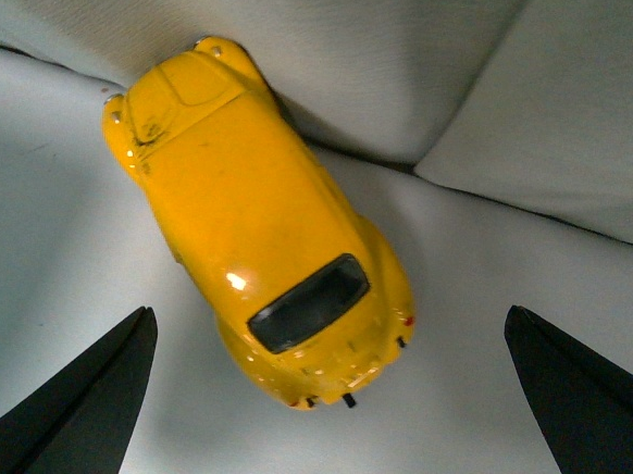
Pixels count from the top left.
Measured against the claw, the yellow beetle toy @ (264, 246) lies left.
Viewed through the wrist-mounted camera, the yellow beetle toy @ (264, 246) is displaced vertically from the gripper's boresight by 2.0 centimetres up.
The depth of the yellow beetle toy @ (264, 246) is 8.9 centimetres.
